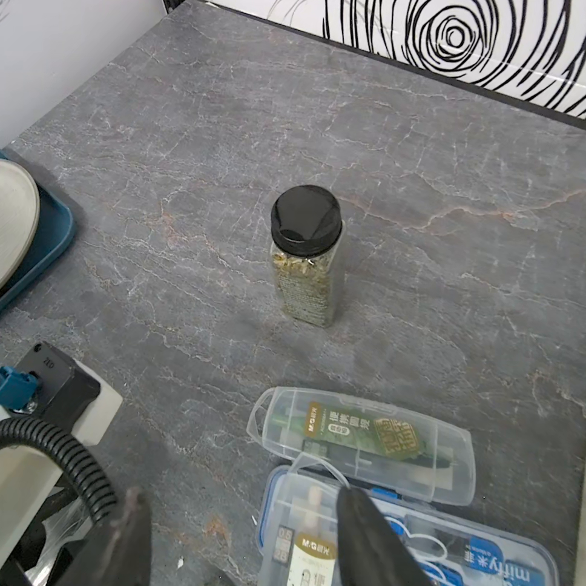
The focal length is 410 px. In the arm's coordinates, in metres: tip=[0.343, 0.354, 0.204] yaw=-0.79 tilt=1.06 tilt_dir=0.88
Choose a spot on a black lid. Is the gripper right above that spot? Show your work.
Black lid: at (306, 211)
Spot straight below the gripper: (293, 543)
Gap right in the image ≈ 0.022 m
Gap up in the image ≈ 0.153 m
Image right, in the arm's axes = (cos(yaw), sin(yaw)) = (cos(-0.79), sin(-0.79)) = (0.704, -0.710)
Image up, in the arm's axes = (-sin(yaw), cos(yaw)) = (0.710, 0.704)
Move = gap right * image right + gap up * image up = 0.022 * (0.704, -0.710) + 0.153 * (0.710, 0.704) = (0.124, 0.092) m
New position = tip + move = (0.343, 0.354) + (0.124, 0.092) = (0.467, 0.446) m
Distance to move = sqrt(0.124^2 + 0.092^2) = 0.154 m
Lined up (within 0.02 m)? 0.154 >= 0.02, so no
